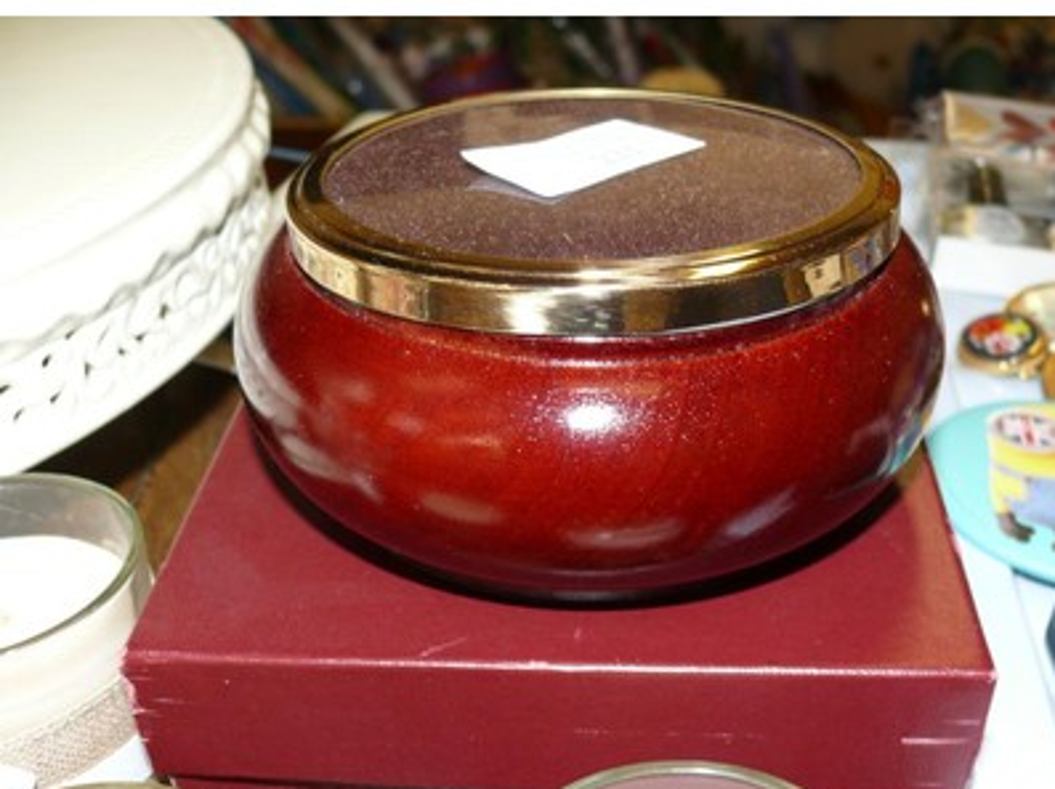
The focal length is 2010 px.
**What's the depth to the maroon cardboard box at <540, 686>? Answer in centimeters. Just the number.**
30.9

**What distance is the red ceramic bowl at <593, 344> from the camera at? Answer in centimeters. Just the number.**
28.6

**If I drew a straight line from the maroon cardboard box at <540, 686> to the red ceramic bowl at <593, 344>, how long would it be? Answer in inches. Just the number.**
2.2

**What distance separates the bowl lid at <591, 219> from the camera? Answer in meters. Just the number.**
0.299

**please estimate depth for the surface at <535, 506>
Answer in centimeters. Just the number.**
28.8

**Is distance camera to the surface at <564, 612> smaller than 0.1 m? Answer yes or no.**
no

